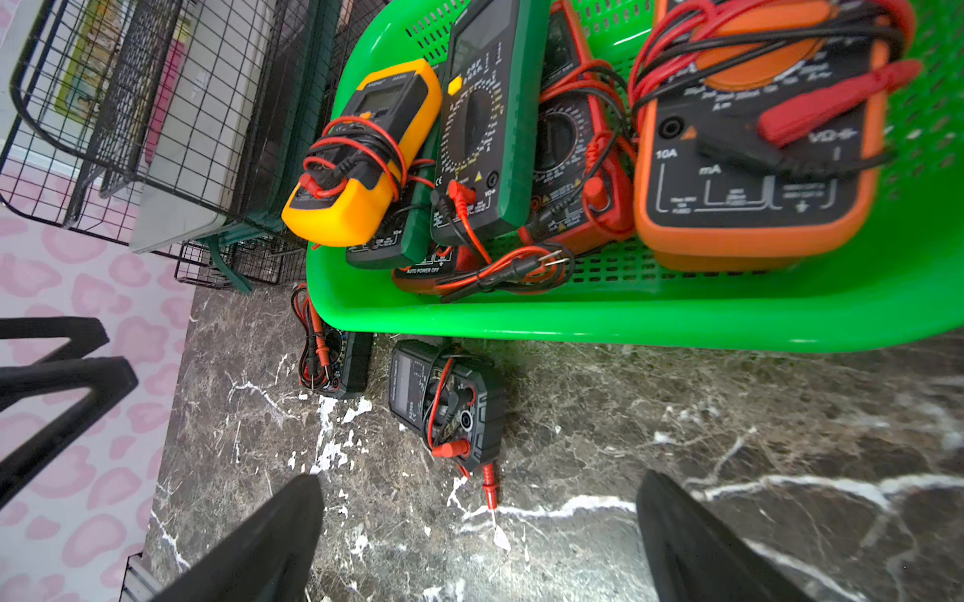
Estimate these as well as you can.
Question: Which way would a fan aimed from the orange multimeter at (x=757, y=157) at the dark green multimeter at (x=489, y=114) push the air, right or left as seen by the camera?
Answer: Left

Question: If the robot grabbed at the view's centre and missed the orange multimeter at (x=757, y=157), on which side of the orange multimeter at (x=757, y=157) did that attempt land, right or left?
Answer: Left

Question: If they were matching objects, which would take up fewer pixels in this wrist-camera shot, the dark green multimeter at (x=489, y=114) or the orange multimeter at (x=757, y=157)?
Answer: The dark green multimeter

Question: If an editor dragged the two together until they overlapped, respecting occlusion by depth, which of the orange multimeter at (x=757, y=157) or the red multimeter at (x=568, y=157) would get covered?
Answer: The red multimeter

